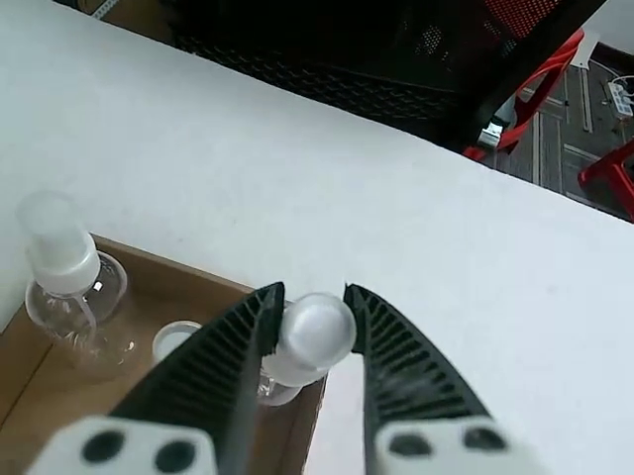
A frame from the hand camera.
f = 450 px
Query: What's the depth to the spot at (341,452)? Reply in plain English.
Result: The camera is separated from the spot at (341,452) by 0.286 metres.
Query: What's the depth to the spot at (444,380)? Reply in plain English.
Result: The camera is separated from the spot at (444,380) by 0.096 metres.
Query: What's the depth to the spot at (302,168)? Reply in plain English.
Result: The camera is separated from the spot at (302,168) by 0.395 metres.
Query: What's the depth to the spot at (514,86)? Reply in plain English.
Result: The camera is separated from the spot at (514,86) by 0.534 metres.
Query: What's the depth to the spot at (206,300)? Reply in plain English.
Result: The camera is separated from the spot at (206,300) by 0.282 metres.
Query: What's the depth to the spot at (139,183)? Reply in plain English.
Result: The camera is separated from the spot at (139,183) by 0.349 metres.
